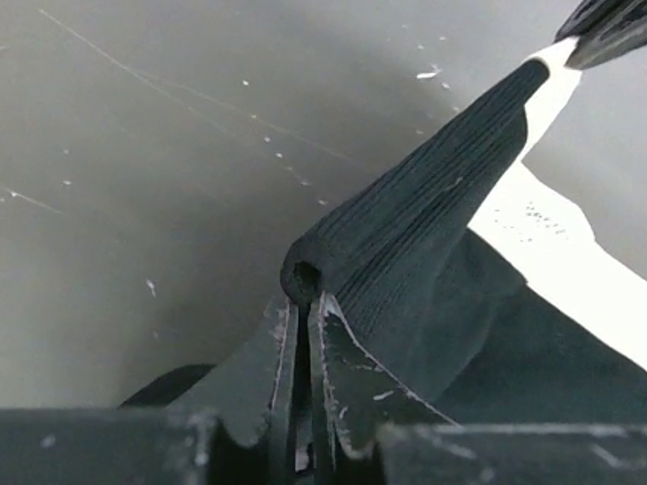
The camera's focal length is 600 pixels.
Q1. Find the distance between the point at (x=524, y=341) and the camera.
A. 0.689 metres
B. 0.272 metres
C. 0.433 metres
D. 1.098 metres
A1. B

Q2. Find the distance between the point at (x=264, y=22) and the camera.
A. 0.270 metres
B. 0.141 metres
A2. A

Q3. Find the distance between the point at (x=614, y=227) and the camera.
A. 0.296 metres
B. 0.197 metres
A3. A

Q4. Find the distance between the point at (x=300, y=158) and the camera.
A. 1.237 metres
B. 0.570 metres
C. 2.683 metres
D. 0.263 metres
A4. D

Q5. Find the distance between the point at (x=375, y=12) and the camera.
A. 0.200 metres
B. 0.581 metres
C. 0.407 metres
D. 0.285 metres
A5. D

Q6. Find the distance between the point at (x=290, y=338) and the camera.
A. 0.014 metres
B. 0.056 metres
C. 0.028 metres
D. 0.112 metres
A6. D

